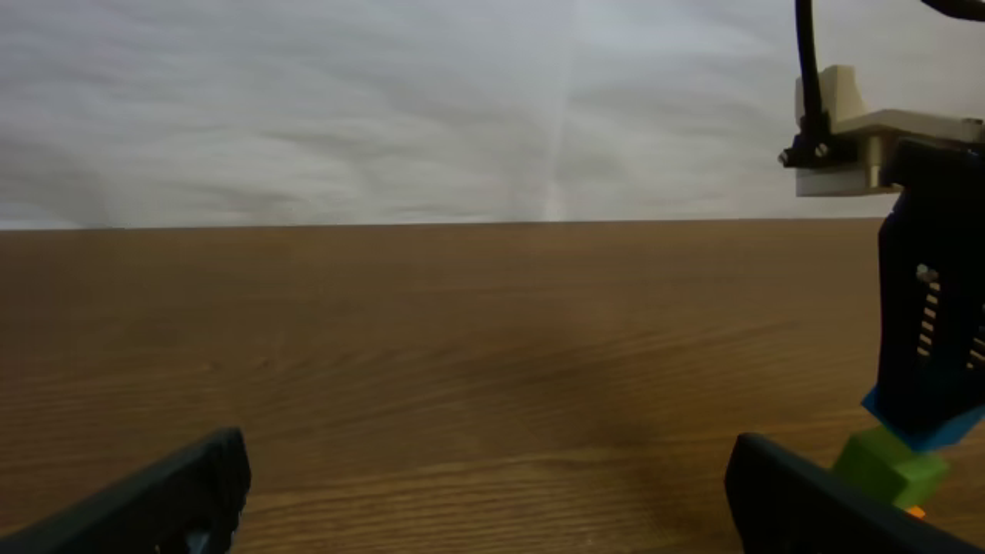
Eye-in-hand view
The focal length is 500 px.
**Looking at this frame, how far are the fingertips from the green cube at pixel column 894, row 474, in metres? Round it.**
0.22 metres

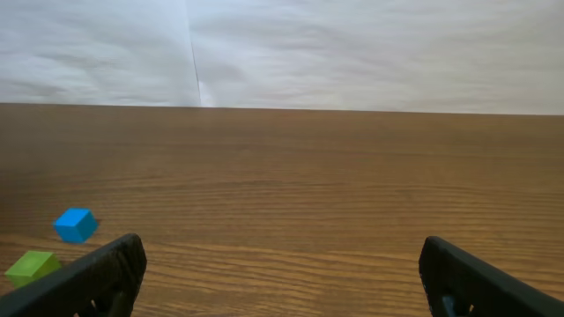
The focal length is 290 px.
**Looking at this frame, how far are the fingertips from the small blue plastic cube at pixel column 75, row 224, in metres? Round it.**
0.31 metres

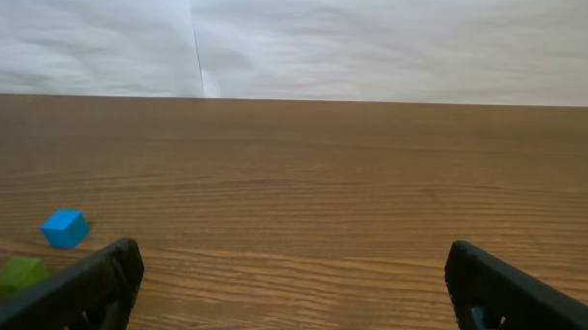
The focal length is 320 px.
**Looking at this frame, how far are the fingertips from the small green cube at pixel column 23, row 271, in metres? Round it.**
0.28 metres

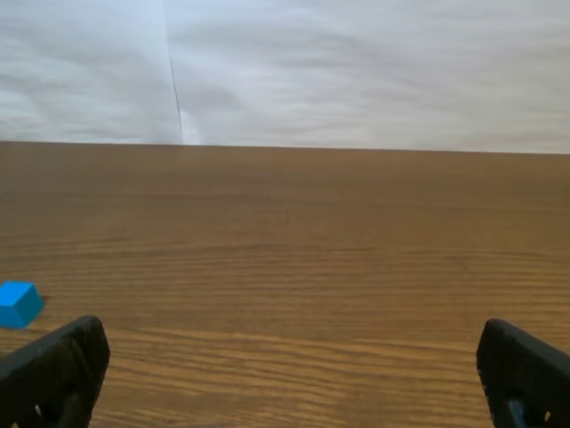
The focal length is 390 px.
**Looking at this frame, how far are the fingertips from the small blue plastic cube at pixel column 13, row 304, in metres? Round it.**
0.31 metres

